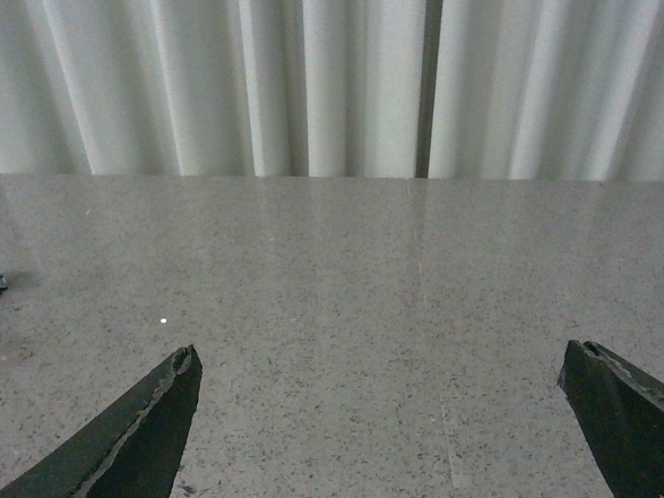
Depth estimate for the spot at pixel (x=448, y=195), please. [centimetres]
Somewhere near 59.4 centimetres.
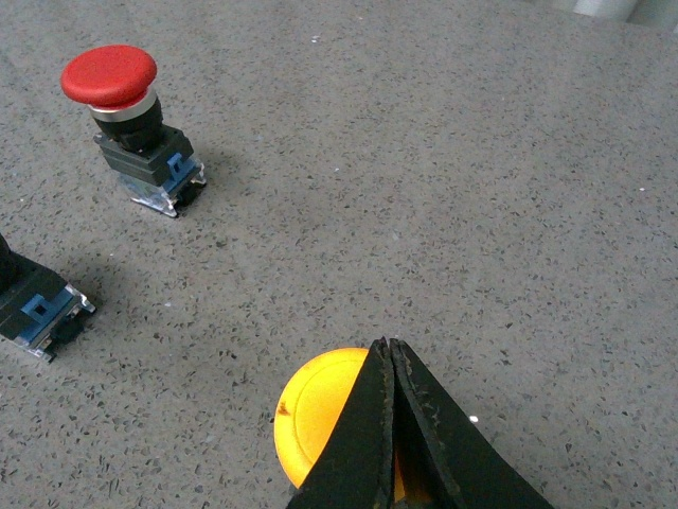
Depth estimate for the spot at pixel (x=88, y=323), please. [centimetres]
Somewhere near 19.2 centimetres.
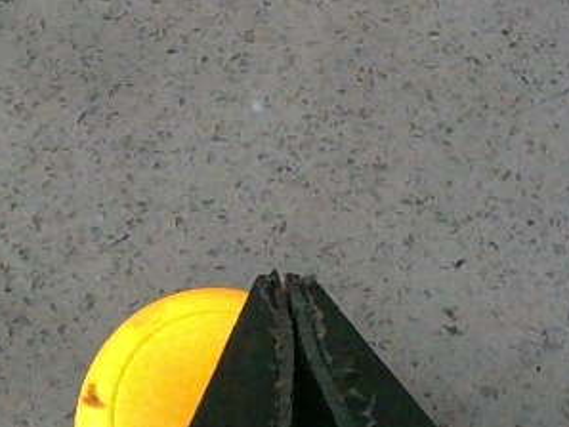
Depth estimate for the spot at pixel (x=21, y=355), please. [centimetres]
Somewhere near 17.9 centimetres.
